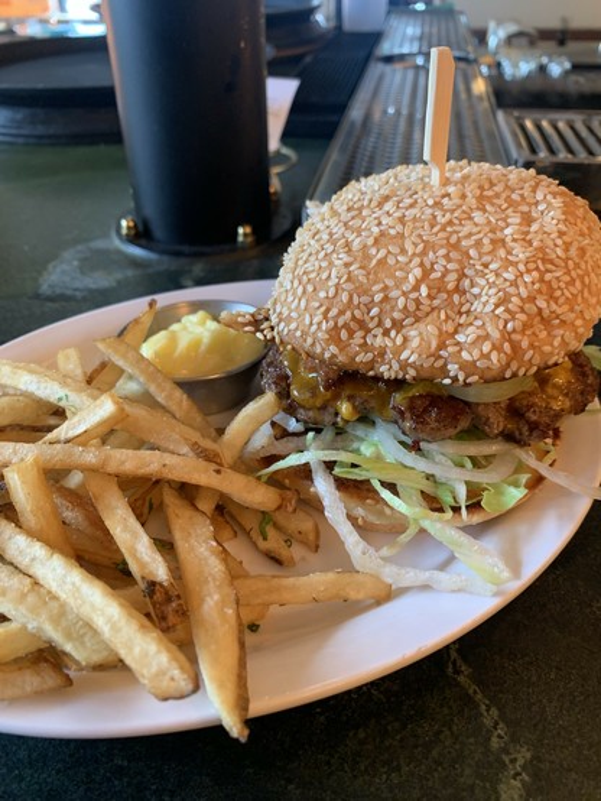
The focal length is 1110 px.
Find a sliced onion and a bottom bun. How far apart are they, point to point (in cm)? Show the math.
Sliced onion: at (372, 555), depth ≈ 35.6 cm
Bottom bun: at (377, 506), depth ≈ 37.8 cm
Difference in the image plane ≈ 1.4 cm
Depth difference = 37.8 - 35.6 = 2.2 cm
Distance = √(difference in the image plane² + depth difference²) = √(1.4² + 2.2²) = 2.6 cm
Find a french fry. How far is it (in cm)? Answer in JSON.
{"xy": [210, 612], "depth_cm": 30.7}
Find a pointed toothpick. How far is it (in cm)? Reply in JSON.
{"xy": [438, 113], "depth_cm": 35.9}
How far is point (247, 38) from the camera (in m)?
0.521
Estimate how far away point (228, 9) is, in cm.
50.3
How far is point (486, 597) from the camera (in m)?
0.326
